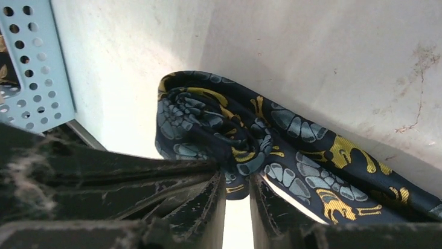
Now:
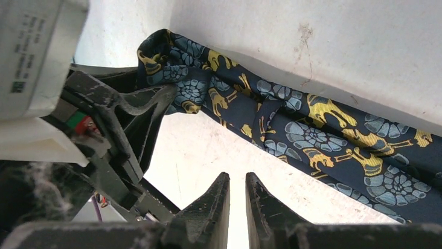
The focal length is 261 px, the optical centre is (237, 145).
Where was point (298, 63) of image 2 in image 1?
[399, 101]
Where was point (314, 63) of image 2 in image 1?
[428, 105]
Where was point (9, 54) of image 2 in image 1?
out of view
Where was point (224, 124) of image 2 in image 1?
hidden
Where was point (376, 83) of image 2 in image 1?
out of view
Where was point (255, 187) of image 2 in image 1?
on the gripper
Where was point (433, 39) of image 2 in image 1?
out of view
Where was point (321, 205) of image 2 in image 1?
out of view
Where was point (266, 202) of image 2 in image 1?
on the gripper
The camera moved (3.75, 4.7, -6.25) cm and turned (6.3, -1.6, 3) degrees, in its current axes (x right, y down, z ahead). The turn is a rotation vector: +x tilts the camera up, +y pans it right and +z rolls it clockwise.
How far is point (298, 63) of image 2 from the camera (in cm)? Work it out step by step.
Match in image 1: (399, 101)
Lens distortion: small
With the camera's turn undone = (399, 101) rotated by (-6.3, 1.6, -3) degrees = (405, 121)
Disparity in x = 405 - 298 = 107 px
Pixels from centre = 405 - 237 = 168 px
Depth = (focal length * move right - pixels from centre * move ahead) / disparity = (261 * 3.75 - 168 * (-6.25)) / 107 = (978.75 - (-1050)) / 107 = 2028.75 / 107 = 19.0 cm
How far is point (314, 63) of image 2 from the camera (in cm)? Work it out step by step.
Match in image 1: (428, 105)
Lens distortion: small
With the camera's turn undone = (428, 105) rotated by (-6.3, 1.6, -3) degrees = (435, 123)
Disparity in x = 435 - 314 = 121 px
Pixels from centre = 435 - 237 = 198 px
Depth = (focal length * move right - pixels from centre * move ahead) / disparity = (261 * 3.75 - 198 * (-6.25)) / 121 = (978.75 - (-1237.5)) / 121 = 2216.25 / 121 = 18.3 cm
